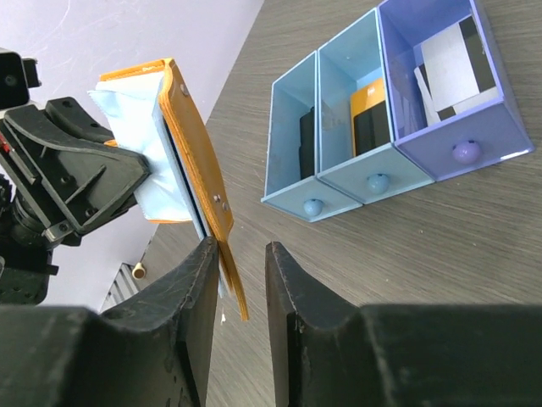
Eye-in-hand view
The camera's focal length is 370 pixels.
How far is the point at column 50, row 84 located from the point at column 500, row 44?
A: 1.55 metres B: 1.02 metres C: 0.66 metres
C: 0.66 metres

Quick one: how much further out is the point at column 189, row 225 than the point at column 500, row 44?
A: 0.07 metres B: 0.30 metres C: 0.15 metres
B: 0.30 metres

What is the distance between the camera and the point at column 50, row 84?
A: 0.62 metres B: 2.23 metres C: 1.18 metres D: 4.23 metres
A: 0.62 metres

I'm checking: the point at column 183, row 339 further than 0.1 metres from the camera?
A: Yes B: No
B: No

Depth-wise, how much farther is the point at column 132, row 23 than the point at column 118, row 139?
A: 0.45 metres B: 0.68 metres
A: 0.45 metres

